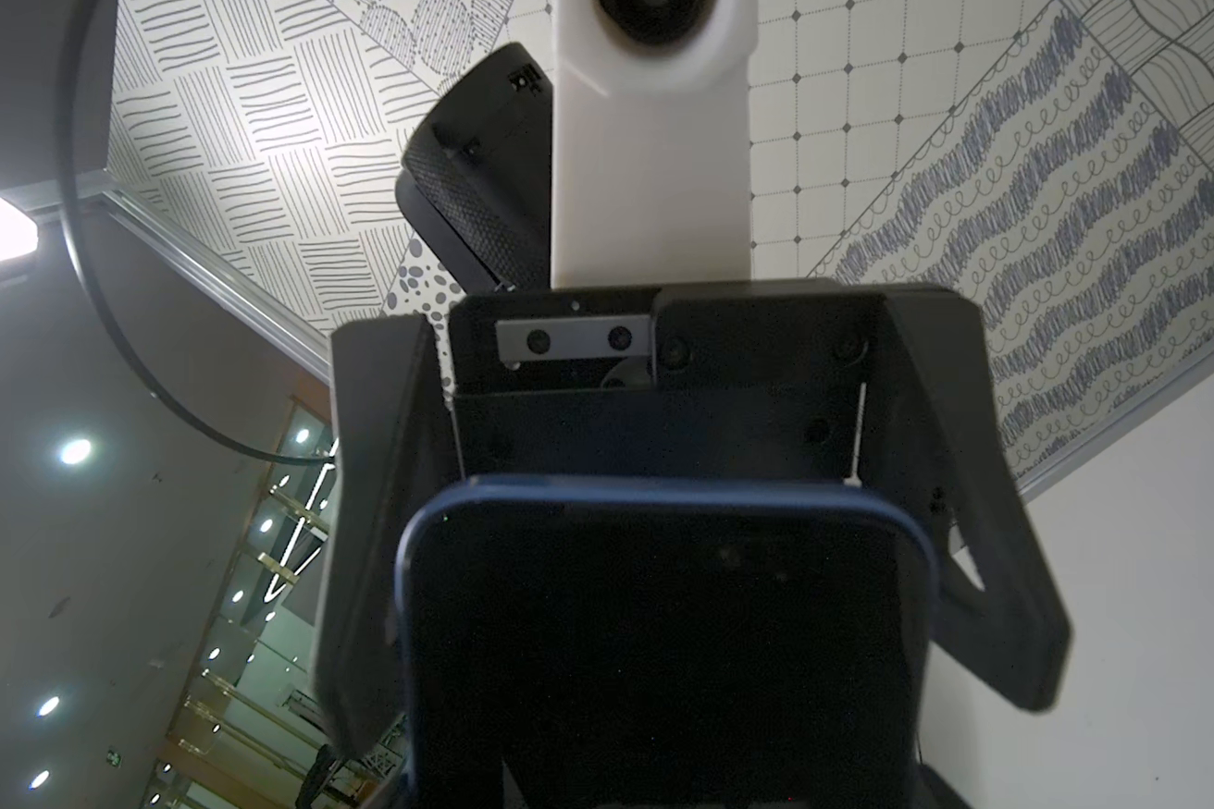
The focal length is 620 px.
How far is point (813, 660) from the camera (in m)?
0.083
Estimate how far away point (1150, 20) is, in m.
0.448
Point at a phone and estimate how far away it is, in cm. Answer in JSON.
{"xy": [665, 645], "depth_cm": 8.2}
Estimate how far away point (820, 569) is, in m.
0.081
